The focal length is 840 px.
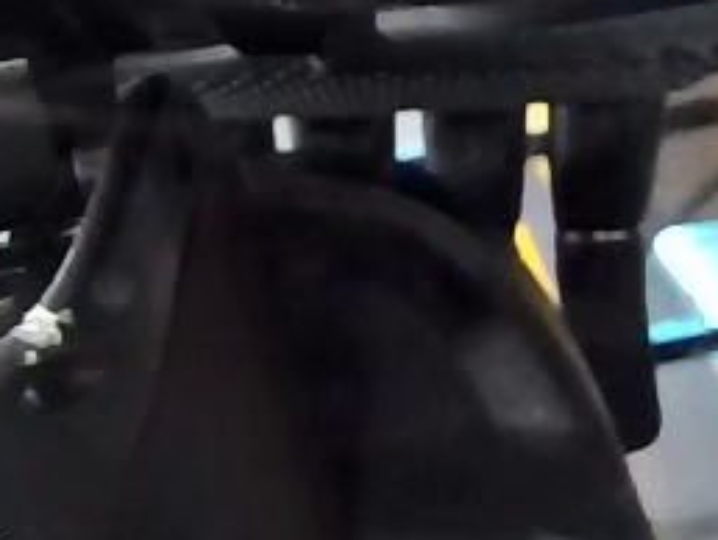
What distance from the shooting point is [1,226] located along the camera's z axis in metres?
0.064

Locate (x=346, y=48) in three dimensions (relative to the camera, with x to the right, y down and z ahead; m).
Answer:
(-0.001, -0.016, 0.062)

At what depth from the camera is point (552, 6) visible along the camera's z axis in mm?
53

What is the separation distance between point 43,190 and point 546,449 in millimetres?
60

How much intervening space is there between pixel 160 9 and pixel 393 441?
0.053 meters

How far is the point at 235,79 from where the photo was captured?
68mm

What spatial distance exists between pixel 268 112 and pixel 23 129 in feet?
0.071

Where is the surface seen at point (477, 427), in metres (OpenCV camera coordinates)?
(0.013, 0.017, 0.094)

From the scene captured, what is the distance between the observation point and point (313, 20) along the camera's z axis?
2.28 inches

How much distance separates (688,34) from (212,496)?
5.0cm

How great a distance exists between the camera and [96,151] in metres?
0.063

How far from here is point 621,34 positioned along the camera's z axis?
0.058 metres

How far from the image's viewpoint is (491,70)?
0.064m

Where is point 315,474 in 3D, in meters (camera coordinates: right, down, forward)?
(-0.004, 0.021, 0.086)

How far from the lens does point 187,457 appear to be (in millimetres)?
65

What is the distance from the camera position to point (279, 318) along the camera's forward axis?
8.2cm

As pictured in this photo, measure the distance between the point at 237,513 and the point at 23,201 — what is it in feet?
0.101
